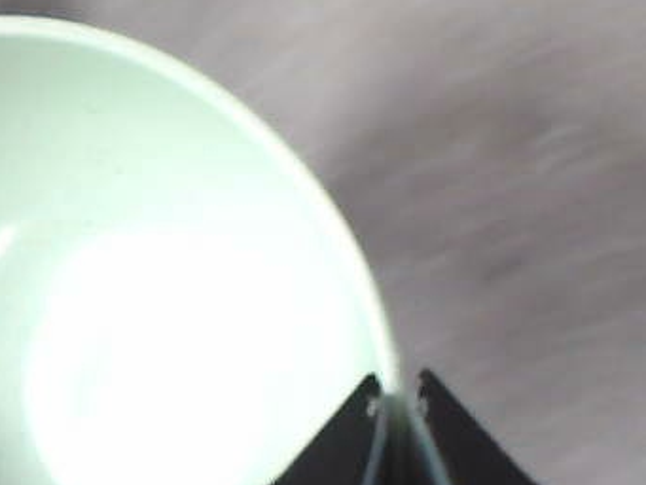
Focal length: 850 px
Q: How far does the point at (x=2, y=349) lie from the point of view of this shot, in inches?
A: About 7.5 in.
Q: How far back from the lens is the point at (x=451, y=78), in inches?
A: About 11.5 in.
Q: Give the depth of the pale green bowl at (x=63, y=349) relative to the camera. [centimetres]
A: About 19.1 cm.
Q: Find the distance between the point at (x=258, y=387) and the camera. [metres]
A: About 0.175 m.
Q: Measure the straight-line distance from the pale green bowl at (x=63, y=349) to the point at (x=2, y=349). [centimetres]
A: About 1.3 cm.
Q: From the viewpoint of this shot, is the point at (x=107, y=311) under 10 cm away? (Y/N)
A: N.
